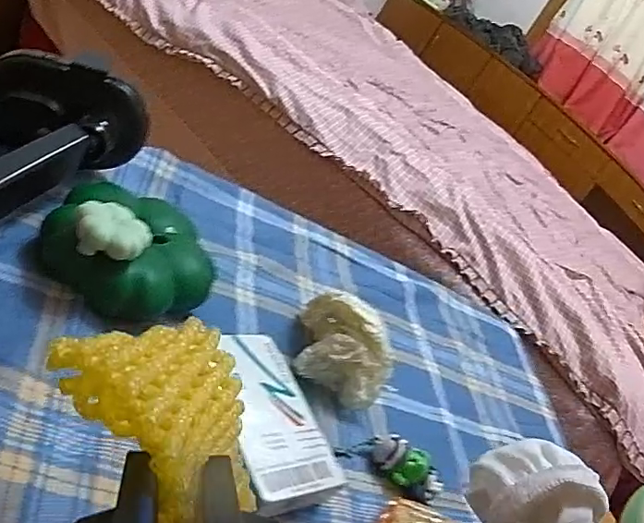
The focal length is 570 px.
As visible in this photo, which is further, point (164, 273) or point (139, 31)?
point (139, 31)

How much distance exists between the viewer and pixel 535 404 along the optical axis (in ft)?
1.55

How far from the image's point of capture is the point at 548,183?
6.663 feet

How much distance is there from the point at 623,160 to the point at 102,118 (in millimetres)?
3409

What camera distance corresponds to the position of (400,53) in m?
2.40

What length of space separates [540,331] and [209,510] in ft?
2.88

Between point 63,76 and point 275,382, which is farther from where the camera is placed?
point 63,76

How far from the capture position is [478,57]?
3184 millimetres

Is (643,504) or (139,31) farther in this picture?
(139,31)

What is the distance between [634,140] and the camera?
9.837ft

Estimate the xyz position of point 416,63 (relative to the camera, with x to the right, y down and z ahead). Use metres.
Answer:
(0.447, -0.872, 2.403)

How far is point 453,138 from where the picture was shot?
1.57m

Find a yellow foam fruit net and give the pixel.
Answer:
[156, 398]

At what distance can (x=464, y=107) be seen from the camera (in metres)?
2.20

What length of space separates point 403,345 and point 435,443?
0.283ft

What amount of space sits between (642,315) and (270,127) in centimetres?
125.2

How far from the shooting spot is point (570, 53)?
3.06 m

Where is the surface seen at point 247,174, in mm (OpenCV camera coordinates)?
(-142, -171, 1100)
